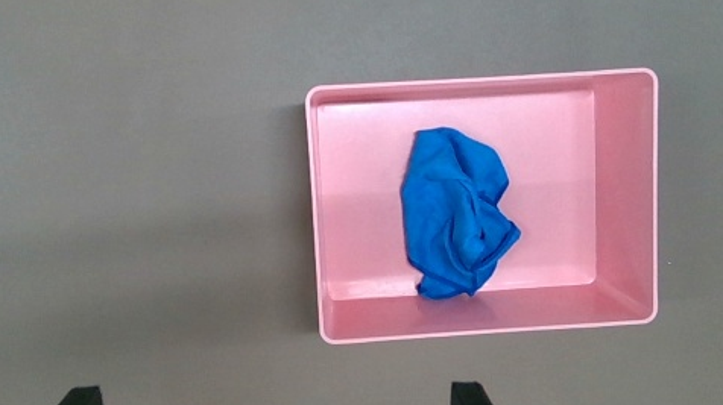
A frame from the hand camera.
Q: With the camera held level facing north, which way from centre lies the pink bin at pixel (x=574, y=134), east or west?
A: East
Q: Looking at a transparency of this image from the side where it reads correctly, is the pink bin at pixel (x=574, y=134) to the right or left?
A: Right
